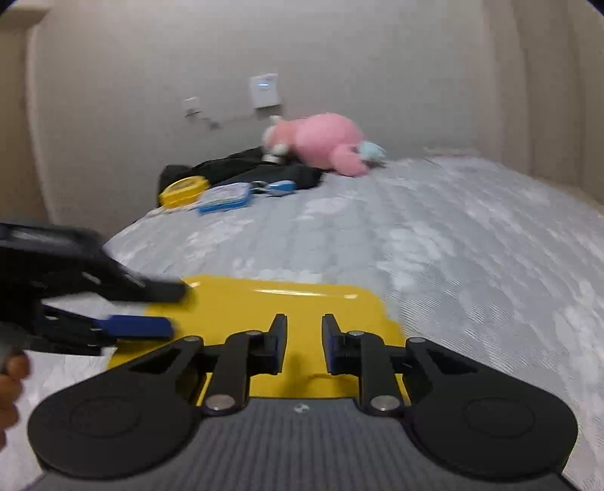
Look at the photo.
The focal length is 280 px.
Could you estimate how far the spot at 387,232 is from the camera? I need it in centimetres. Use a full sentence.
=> The z-distance from the camera to the spot at 387,232 is 47.6 cm.
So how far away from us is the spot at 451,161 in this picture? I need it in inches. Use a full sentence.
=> From the lens, the spot at 451,161 is about 39.6 in away.
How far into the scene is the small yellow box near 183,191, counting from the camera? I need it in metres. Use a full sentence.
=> The range from the camera to the small yellow box near 183,191 is 0.813 m.
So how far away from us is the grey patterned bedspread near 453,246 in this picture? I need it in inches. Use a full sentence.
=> In this image, the depth of the grey patterned bedspread near 453,246 is roughly 15.7 in.
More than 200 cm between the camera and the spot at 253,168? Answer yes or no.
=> no
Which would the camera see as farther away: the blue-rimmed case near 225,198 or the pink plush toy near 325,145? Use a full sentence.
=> Given the blue-rimmed case near 225,198 and the pink plush toy near 325,145, the farther one from the lens is the pink plush toy.
